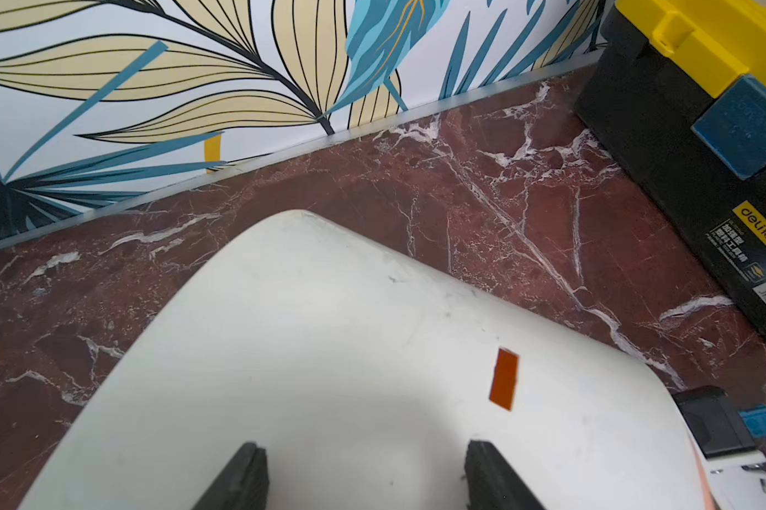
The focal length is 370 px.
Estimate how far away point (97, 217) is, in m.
0.44
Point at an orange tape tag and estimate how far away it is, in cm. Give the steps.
Position in the image: (505, 378)
Edges: (500, 406), (510, 350)
Size in the image = sqrt((510 - 500)^2 + (406 - 350)^2) = 57 px
Physical size: about 1.8 cm
Distance = focal length * physical size / size in the image = 370 * 1.8 / 57 = 11.7 cm
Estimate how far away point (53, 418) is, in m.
0.33
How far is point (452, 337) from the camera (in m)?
0.12
